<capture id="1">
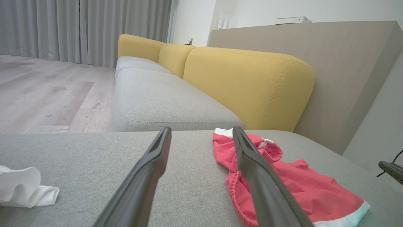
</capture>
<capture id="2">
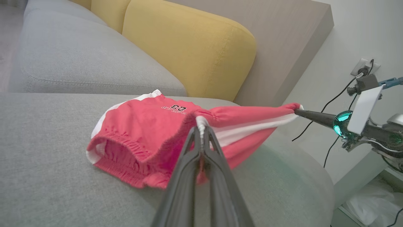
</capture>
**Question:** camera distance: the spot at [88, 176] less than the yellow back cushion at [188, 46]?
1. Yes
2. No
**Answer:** 1

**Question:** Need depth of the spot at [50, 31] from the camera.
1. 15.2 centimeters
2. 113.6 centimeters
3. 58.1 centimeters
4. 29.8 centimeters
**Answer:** 3

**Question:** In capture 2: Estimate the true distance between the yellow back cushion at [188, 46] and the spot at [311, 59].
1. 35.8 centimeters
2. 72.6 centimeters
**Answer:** 2

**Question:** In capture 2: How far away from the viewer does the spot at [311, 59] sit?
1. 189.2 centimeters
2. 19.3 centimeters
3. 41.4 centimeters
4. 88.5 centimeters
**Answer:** 4

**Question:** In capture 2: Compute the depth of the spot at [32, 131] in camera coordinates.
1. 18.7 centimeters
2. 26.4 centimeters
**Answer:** 1

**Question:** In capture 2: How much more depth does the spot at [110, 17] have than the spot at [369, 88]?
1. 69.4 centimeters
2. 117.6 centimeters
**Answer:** 2

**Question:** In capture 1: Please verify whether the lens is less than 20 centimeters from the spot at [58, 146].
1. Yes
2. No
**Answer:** 2

